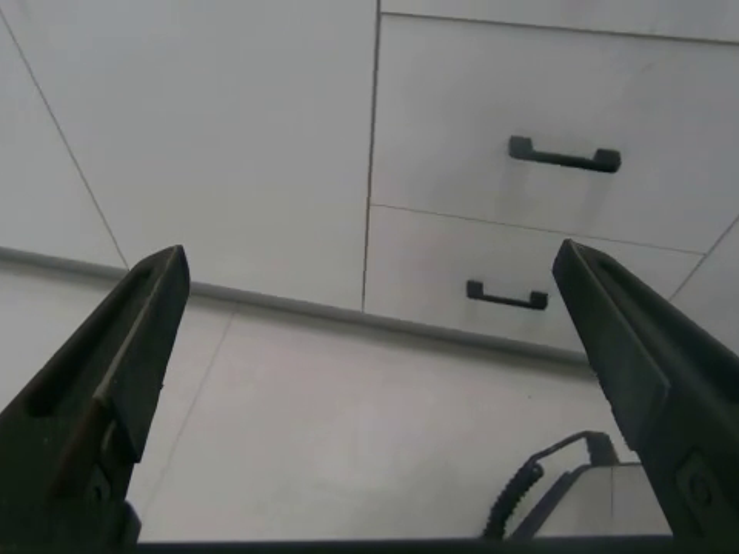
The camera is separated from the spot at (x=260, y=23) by 45.1 cm.
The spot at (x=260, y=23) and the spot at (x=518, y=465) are 66.1 cm apart.
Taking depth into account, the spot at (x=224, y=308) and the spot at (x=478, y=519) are 52.6 cm apart.
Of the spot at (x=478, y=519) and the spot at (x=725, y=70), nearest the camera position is the spot at (x=725, y=70).
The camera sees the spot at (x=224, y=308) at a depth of 87.8 cm.
